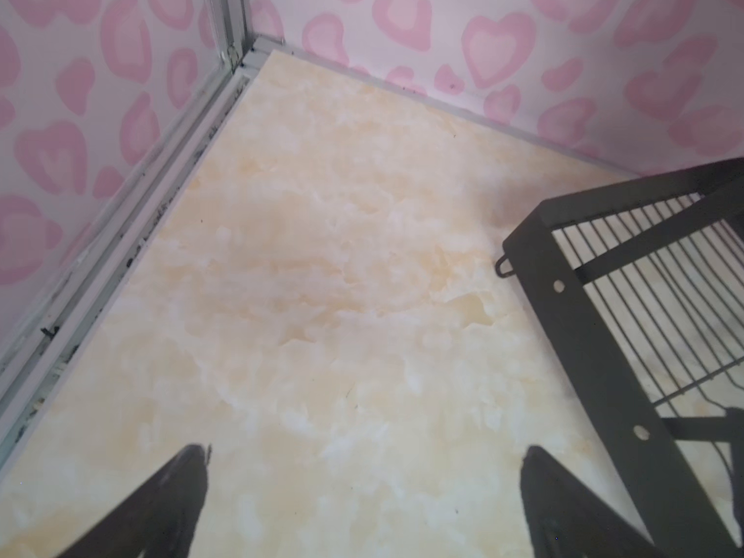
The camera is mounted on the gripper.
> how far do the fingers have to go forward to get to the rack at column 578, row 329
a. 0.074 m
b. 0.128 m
b
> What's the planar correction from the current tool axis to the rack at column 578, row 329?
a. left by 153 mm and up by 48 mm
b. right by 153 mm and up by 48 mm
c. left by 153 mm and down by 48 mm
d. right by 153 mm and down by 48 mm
d
